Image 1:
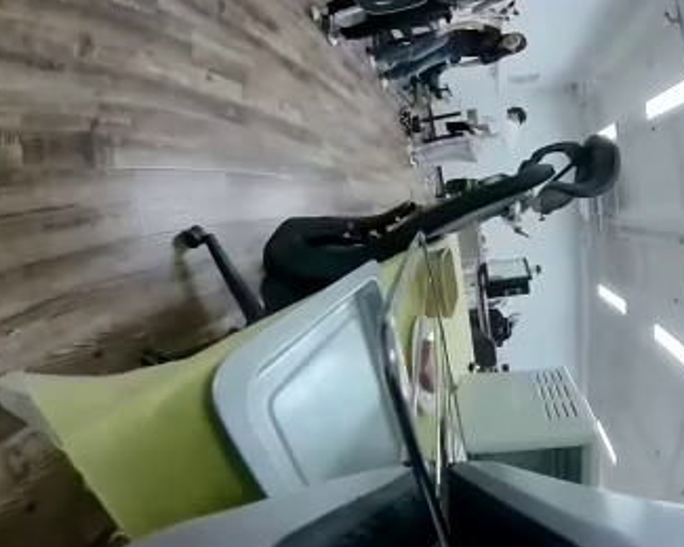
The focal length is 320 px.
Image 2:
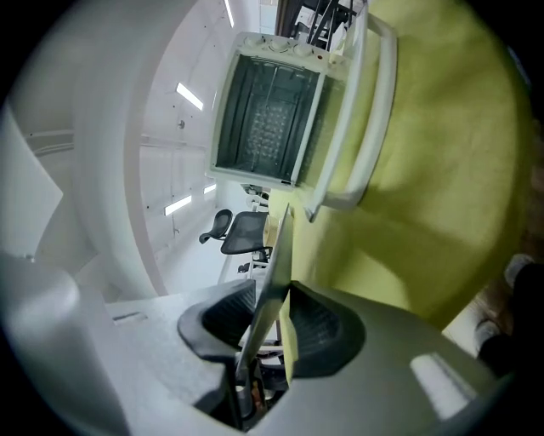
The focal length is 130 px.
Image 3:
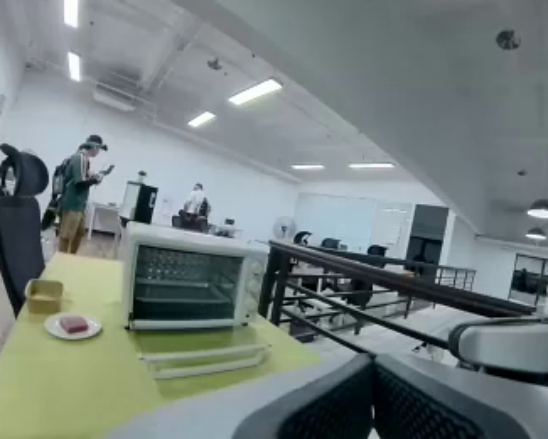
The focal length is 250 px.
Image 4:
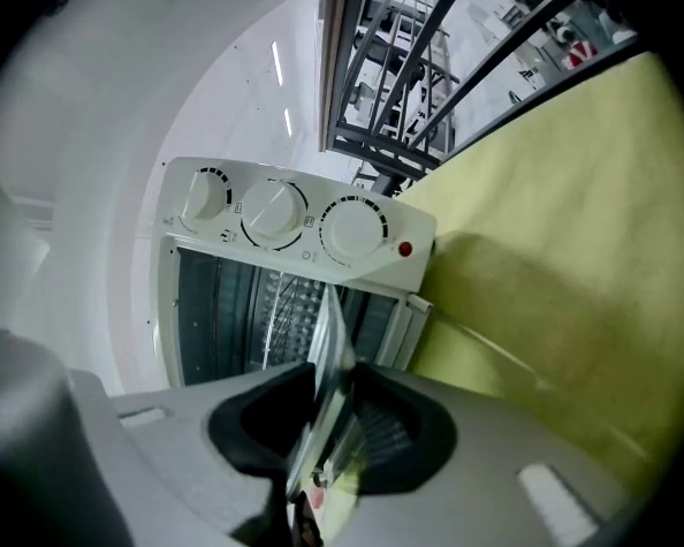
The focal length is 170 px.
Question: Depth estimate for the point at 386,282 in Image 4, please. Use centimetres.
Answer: 14.4cm or so.

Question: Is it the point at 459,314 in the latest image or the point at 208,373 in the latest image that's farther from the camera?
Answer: Farther: the point at 208,373 in the latest image

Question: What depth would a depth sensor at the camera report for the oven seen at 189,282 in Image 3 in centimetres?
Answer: The camera is 81.6cm from the oven seen at 189,282 in Image 3.

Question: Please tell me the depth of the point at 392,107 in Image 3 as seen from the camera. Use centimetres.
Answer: That's 201.5cm.

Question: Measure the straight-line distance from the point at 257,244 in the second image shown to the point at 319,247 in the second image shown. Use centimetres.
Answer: Approximately 48.2cm.

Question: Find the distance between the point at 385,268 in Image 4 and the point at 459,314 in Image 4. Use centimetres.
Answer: Around 7.1cm, point to point.

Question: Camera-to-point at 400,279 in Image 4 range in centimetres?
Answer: Its depth is about 14.5cm.

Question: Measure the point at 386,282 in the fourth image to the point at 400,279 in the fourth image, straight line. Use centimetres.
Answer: They're about 1.3cm apart.

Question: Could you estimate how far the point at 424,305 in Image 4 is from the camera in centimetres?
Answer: It's 12.8cm away.

